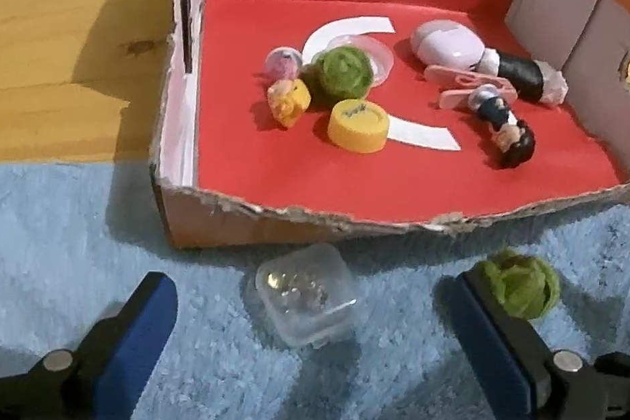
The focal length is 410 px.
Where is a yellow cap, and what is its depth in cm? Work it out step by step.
Pixel: (357, 125)
Endpoints: (328, 121), (389, 131)
Apparent size = √((389 - 328)² + (131 - 121)²) = 62 px
Real size ≈ 2.9 cm
Depth = focal length · real size / apparent size = 410 · 2.9 / 62 = 19.2 cm
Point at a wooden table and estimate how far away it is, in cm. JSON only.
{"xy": [8, 64], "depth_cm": 22.1}
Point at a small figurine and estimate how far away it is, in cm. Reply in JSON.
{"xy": [504, 131], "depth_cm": 20.5}
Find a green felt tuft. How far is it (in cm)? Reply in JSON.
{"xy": [517, 283], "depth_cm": 14.1}
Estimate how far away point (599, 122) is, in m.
0.24
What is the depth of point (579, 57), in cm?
25.7
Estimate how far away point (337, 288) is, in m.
0.15
